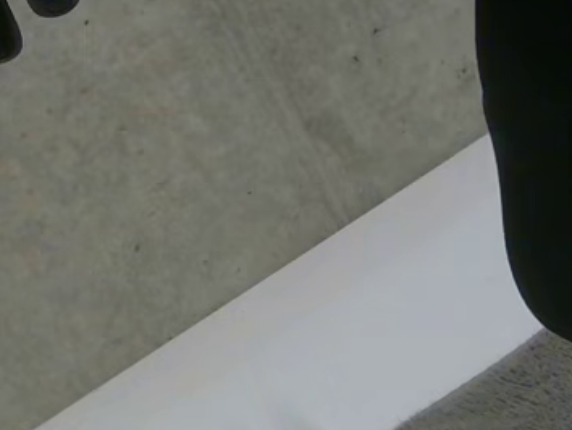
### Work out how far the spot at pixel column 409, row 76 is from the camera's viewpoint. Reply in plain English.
It's roughly 0.722 m from the lens.

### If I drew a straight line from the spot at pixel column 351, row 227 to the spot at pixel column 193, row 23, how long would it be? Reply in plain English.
Best guess: 0.268 m.

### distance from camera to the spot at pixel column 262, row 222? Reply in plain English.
0.678 m or so.

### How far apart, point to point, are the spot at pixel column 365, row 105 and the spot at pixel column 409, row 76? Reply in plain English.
They're about 0.063 m apart.

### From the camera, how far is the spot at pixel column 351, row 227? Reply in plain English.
Its depth is about 0.679 m.

